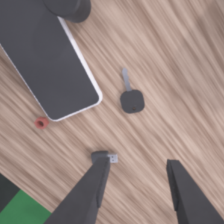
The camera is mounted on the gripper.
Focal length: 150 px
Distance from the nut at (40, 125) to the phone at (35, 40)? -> They're about 9.7 cm apart.
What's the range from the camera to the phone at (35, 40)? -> Close to 16.1 cm.
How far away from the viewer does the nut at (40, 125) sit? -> About 20.5 cm from the camera.
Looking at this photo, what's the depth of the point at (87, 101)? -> The point at (87, 101) sits about 17.7 cm away.
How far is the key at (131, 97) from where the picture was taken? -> Close to 17.1 cm.
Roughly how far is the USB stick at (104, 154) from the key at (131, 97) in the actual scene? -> About 8.1 cm, straight-line.
